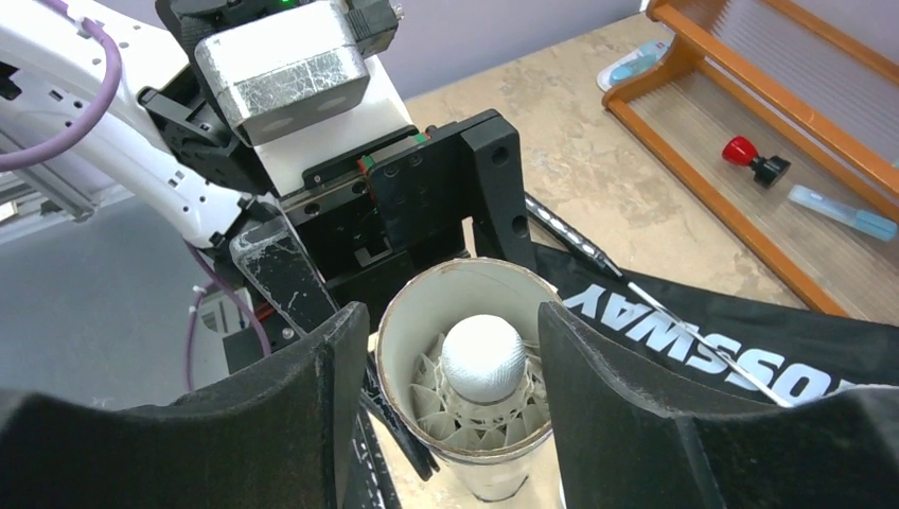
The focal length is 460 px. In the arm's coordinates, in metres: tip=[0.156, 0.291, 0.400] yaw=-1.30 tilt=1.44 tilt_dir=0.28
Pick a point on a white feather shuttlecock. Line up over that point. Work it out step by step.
White feather shuttlecock: at (473, 426)
Where the gripper would land: (455, 317)
Offset right in the picture ≈ 0.005 m
Offset up in the picture ≈ -0.031 m
Picture right, in the arm's axes = (cos(yaw), sin(yaw)) = (cos(-1.30), sin(-1.30)) = (0.267, -0.964)
Picture up, in the arm's axes = (-sin(yaw), cos(yaw)) = (0.964, 0.267)
Move = offset right * picture right + offset up * picture up = 0.005 * (0.267, -0.964) + (-0.031) * (0.964, 0.267) = (-0.029, -0.013) m
New position = tip + move = (0.156, 0.291) + (-0.029, -0.013) = (0.127, 0.278) m
Length of the move = sqrt((-0.029)^2 + (-0.013)^2) = 0.032 m
Lined up to begin with (within 0.02 m)? 0.032 >= 0.02, so no
